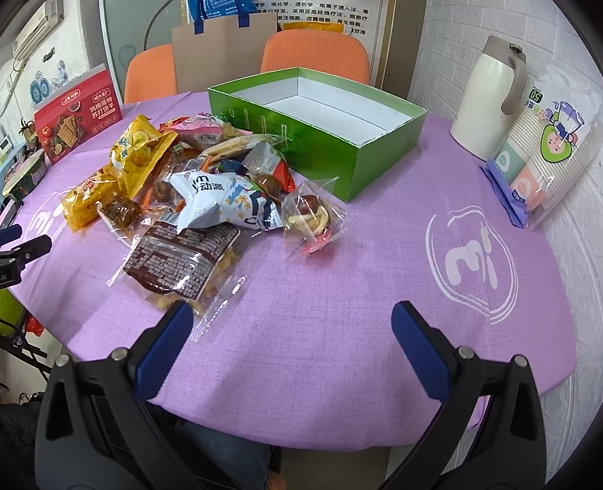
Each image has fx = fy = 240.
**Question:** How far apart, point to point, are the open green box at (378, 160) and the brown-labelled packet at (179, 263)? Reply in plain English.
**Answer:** Somewhere around 21.7 cm.

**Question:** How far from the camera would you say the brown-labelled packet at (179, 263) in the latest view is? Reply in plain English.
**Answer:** I'd estimate 15.5 cm.

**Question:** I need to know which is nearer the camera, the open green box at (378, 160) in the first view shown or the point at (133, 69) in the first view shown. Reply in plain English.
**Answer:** The closer one is the open green box at (378, 160) in the first view shown.

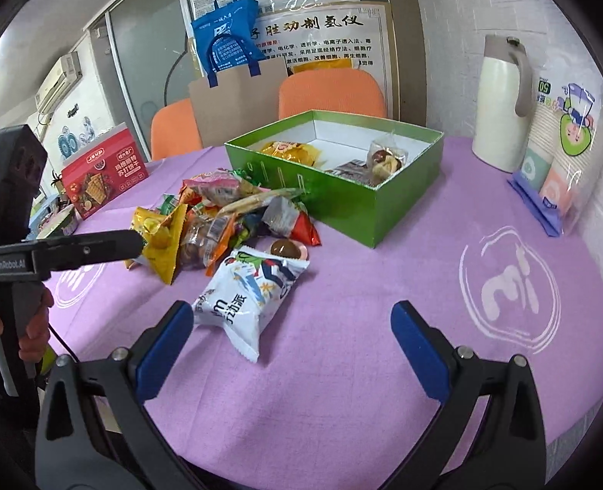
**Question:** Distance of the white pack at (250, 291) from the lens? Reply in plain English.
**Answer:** Somewhere near 16.8 cm.

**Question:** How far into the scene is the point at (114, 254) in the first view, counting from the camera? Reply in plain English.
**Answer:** 18.5 cm, roughly.

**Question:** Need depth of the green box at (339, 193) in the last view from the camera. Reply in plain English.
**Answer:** Approximately 21.3 cm.

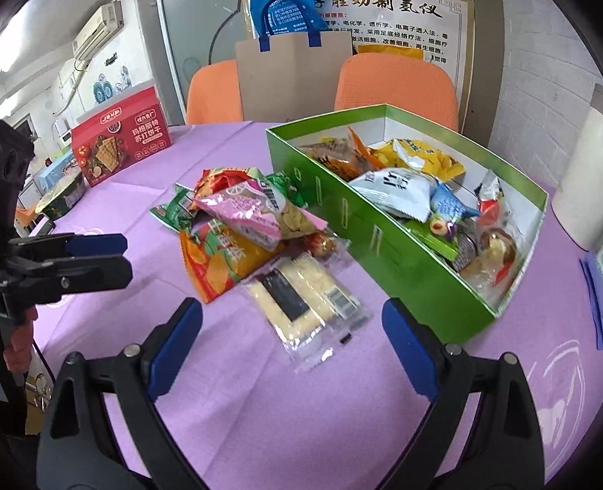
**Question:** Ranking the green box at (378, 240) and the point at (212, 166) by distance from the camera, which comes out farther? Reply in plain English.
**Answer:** The point at (212, 166), I'd say.

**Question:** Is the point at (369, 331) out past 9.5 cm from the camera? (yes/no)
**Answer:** yes

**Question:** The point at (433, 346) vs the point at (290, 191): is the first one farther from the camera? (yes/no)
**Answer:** no

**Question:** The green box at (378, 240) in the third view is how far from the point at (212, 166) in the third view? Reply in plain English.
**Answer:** ~28.7 cm

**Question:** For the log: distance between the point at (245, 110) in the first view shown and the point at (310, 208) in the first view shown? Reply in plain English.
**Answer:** approx 17.7 cm

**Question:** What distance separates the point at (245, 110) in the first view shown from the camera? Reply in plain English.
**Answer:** 25.7 cm.

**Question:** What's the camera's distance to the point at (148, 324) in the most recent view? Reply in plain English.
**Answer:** 16.5 cm.

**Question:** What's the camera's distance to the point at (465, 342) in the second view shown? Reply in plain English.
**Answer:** Roughly 14.0 cm from the viewpoint.

